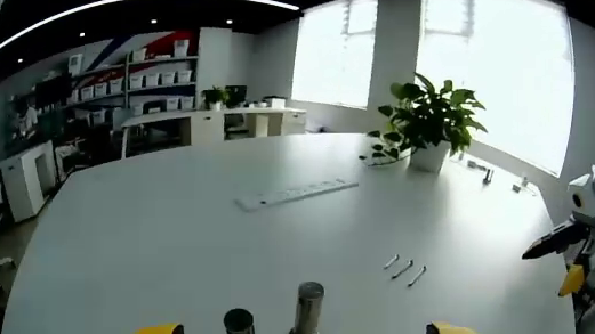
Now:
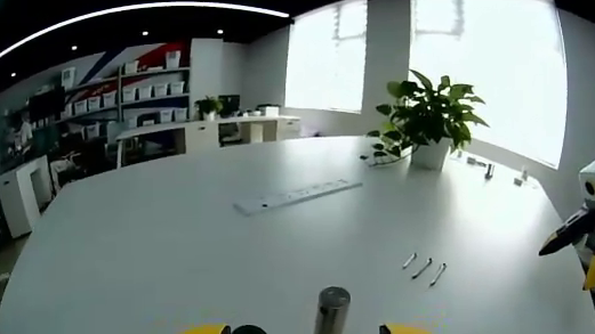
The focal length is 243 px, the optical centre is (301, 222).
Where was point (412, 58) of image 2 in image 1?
[420, 57]
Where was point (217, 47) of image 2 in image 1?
[226, 37]
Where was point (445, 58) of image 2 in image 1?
[453, 60]
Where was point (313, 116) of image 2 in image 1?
[319, 110]
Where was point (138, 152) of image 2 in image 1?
[143, 139]
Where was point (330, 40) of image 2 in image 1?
[339, 35]
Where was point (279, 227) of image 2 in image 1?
[274, 224]
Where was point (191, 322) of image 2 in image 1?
[191, 306]
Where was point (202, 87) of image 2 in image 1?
[209, 76]
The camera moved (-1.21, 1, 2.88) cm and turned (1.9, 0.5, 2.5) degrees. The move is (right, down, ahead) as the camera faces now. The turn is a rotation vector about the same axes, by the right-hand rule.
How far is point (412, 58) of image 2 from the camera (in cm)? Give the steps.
In image 1: (420, 57)
Lens distortion: too large to triangulate
Depth ≈ 197.5 cm
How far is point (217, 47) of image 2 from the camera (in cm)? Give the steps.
In image 1: (226, 37)
Lens distortion: too large to triangulate
Depth ≈ 409.1 cm
